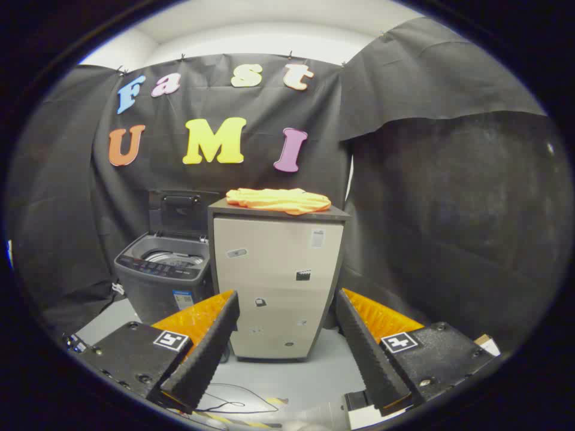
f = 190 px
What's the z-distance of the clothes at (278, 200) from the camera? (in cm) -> 51.1 centimetres from the camera.
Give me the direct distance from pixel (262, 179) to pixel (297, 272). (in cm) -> It comes to 72.8 centimetres.
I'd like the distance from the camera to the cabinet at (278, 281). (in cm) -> Approximately 49.7 centimetres.
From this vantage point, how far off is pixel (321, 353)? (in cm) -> Looks like 76.2 centimetres.
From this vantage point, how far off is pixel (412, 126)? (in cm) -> Pixel (412, 126) sits about 52.8 centimetres away.
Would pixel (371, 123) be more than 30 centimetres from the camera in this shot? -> Yes
